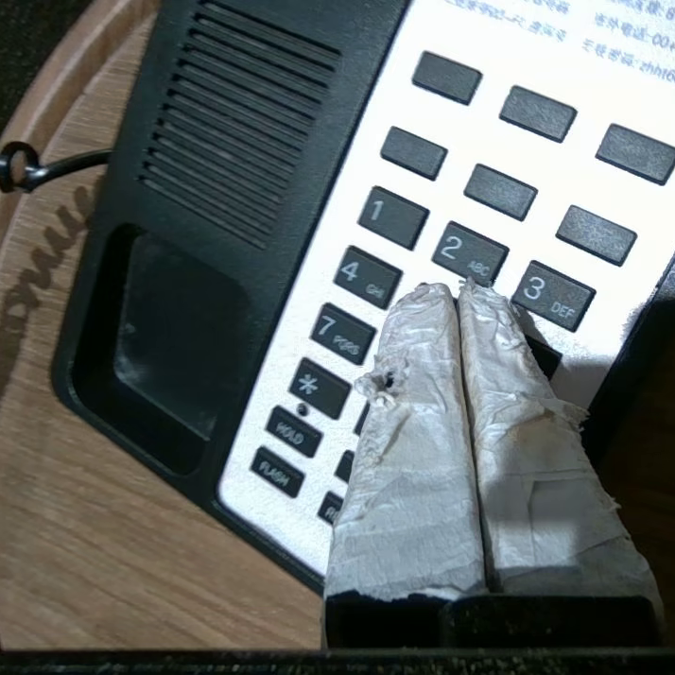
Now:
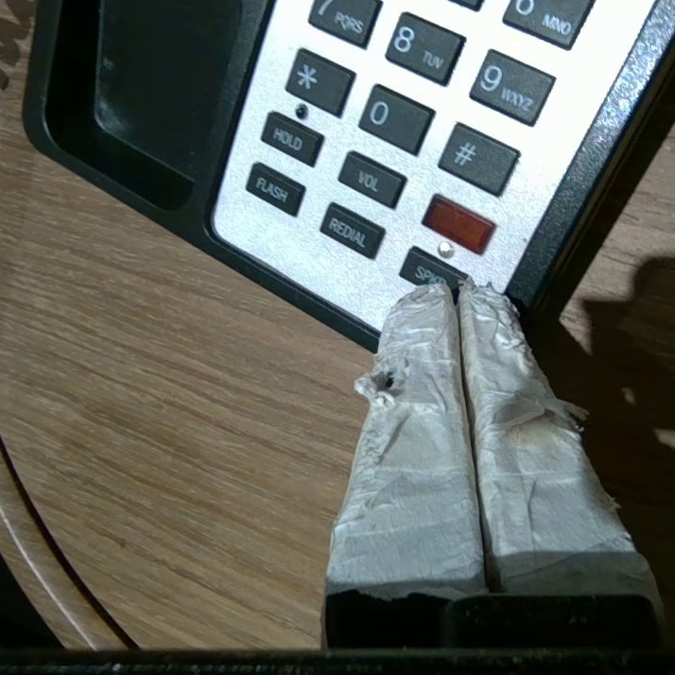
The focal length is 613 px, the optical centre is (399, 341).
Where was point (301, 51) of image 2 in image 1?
[303, 360]
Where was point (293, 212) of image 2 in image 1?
[293, 494]
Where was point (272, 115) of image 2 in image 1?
[276, 409]
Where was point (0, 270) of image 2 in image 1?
[15, 480]
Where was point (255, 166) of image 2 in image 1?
[260, 450]
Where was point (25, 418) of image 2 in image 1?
[26, 625]
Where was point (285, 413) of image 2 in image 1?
[281, 646]
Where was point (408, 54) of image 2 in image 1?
hidden
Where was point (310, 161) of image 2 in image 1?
[309, 453]
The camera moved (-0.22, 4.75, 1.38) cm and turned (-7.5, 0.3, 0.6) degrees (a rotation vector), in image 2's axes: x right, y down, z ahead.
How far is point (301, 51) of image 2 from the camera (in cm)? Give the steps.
Same point in image 1: (303, 360)
Lens distortion: small
Corrected for the turn = (303, 360) rotated by (7.5, -0.3, -0.6) degrees = (299, 281)
Shift in y = 281 − 51 = 230 px
Pixels from centre = 281 − 341 = -60 px
Depth = (focal length × move down − pixels from centre × move ahead) / shift = (613 × 4.75 − (-60) × 1.38) / 230 = (2911.75 − (-82.8)) / 230 = 2994.55 / 230 = 13.0 cm
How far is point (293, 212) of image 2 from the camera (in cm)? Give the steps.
Same point in image 1: (293, 494)
Lens distortion: small
Corrected for the turn = (293, 494) rotated by (7.5, -0.3, -0.6) degrees = (293, 412)
Shift in y = 412 − 212 = 200 px
Pixels from centre = 412 − 341 = 71 px
Depth = (focal length × move down − pixels from centre × move ahead) / shift = (613 × 4.75 − 71 × 1.38) / 200 = (2911.75 − 97.98) / 200 = 2813.77 / 200 = 14.1 cm
